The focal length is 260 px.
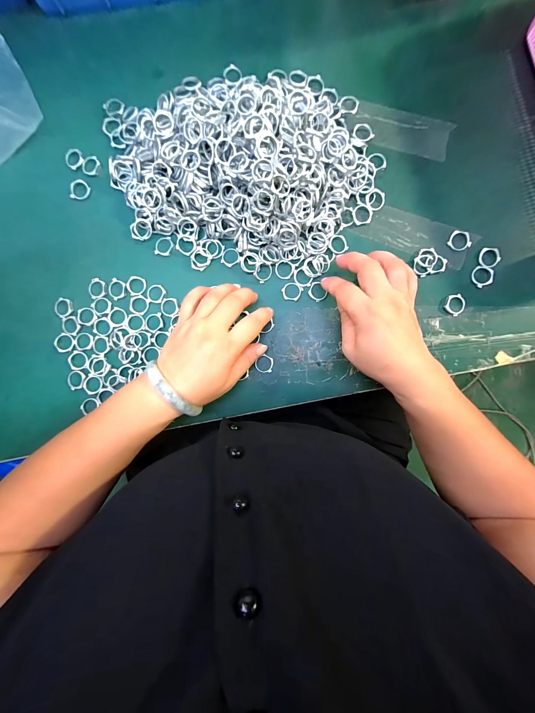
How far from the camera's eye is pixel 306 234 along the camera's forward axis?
11.33 inches

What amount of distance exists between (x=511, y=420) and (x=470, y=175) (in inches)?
43.91

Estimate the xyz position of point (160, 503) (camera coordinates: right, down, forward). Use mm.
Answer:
(-81, 111, 196)

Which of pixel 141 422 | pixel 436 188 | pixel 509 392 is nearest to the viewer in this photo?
pixel 141 422

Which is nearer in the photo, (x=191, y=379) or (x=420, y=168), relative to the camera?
(x=191, y=379)

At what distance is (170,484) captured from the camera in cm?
20.4

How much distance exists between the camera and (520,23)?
279 mm

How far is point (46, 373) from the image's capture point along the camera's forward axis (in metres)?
0.301

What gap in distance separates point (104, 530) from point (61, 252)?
0.303 metres

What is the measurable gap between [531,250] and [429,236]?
0.358 feet

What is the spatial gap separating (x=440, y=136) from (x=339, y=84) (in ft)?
0.419

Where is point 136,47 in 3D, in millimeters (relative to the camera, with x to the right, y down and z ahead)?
(-154, -364, 304)

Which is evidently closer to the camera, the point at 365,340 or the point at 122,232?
the point at 365,340

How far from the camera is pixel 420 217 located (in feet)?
0.947

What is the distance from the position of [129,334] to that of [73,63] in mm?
334

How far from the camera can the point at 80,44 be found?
1.016 ft

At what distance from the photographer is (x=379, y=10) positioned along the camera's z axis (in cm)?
29.3

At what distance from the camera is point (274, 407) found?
296 millimetres

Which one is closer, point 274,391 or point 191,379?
point 191,379

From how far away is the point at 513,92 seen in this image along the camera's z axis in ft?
0.934

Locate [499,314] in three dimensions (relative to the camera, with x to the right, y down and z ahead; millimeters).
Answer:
(256, -46, 286)

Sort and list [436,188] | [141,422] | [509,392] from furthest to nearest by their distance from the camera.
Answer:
[509,392]
[436,188]
[141,422]

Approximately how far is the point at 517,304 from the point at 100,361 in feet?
1.557
